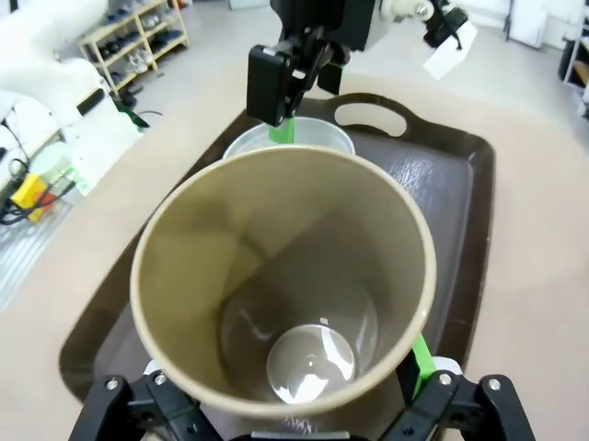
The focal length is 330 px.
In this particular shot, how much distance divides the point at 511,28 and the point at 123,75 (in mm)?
3595

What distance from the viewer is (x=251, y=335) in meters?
0.165

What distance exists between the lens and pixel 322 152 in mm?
112

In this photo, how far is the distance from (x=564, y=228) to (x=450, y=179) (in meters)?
0.135

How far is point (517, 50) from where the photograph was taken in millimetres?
2283

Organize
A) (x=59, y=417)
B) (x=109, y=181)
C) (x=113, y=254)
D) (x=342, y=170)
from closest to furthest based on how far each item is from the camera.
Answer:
(x=342, y=170), (x=59, y=417), (x=113, y=254), (x=109, y=181)

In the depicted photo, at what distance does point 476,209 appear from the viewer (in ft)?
0.914

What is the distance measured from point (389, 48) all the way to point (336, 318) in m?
2.680

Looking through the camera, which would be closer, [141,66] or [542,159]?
[542,159]

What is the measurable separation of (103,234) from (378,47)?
2.609 metres

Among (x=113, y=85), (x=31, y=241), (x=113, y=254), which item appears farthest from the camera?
(x=113, y=85)

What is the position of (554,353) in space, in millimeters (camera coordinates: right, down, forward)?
(203, 100, 197)

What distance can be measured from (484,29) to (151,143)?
138.09 inches

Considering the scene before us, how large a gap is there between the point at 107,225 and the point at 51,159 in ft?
1.554

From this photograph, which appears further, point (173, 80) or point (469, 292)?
point (173, 80)

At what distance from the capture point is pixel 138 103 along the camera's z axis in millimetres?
2264

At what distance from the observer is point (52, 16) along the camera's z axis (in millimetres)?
320

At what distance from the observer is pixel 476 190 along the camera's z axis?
294mm

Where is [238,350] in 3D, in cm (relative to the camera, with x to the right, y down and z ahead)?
(-2.9, 6.0, 15.4)

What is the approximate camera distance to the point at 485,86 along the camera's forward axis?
1.899m

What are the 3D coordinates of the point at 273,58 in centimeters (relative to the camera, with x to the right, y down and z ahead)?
(-1.6, -11.0, 19.6)

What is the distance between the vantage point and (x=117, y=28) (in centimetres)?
218.1
